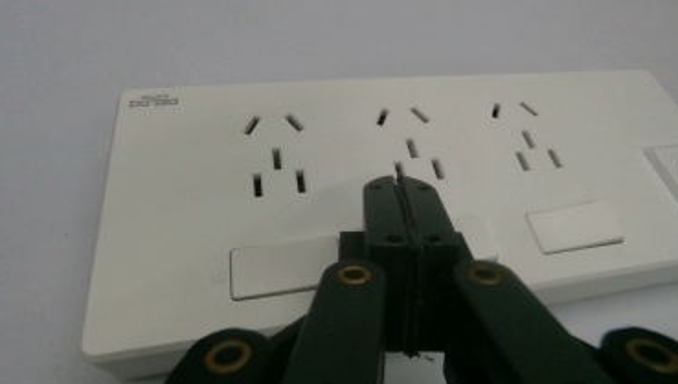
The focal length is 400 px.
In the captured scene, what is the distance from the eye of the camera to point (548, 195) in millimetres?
125

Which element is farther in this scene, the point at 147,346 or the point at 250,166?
the point at 250,166

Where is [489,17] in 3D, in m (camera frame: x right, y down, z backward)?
(0.084, -0.097, -0.217)

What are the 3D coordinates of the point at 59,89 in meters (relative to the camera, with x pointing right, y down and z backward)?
(-0.111, -0.041, -0.160)

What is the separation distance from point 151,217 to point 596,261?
128 millimetres

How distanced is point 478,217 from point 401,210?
40 millimetres

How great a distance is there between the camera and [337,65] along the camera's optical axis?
7.21 inches

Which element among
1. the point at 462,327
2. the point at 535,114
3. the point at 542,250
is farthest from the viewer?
the point at 535,114

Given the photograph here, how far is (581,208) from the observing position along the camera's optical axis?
0.123 metres

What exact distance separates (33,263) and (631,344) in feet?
0.495

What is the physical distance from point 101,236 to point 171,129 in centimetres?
3.8

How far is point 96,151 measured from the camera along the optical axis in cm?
14.6

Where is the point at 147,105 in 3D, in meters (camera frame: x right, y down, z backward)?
(-0.061, -0.028, -0.130)

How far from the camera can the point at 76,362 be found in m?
0.110

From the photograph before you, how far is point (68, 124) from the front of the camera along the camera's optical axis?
0.152 m

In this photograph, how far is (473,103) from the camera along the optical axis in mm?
145

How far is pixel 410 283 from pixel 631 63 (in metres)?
0.214

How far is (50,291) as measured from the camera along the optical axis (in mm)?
119

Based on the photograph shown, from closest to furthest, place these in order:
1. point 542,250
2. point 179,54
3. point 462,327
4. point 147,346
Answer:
point 462,327, point 147,346, point 542,250, point 179,54

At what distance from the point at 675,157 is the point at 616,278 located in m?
0.058

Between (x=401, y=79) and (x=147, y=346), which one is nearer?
(x=147, y=346)

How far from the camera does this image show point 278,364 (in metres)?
0.063

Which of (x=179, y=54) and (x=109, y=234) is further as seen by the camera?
(x=179, y=54)
